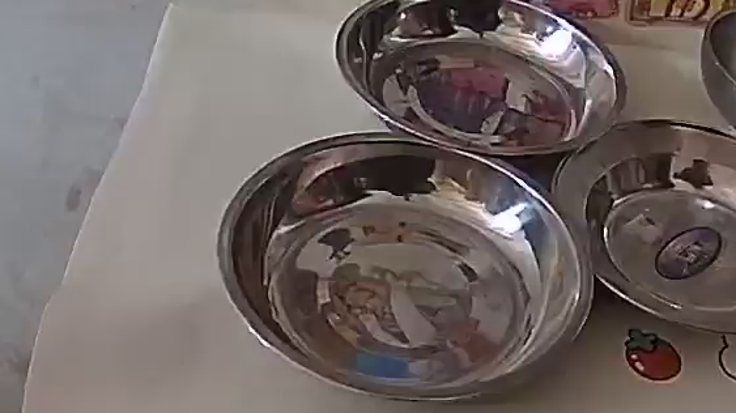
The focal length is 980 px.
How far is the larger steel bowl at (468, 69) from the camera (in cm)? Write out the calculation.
True size ≈ 16.7 cm
Edges: (338, 54), (623, 88)
Size in the image = √((623 − 338)² + (88 − 54)²) = 287 px
Depth = focal length × true size / size in the image = 980 × 16.7 / 287 = 57.0 cm
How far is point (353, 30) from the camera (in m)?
0.560
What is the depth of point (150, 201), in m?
0.485
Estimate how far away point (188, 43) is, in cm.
59.0
